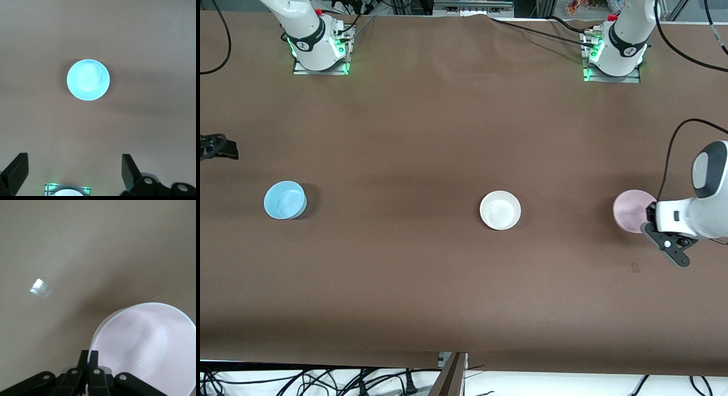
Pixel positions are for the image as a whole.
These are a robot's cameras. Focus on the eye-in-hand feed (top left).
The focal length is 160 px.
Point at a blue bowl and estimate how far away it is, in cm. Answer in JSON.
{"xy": [89, 79], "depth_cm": 48.5}
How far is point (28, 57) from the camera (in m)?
0.463
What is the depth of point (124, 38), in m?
0.442
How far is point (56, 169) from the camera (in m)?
0.631
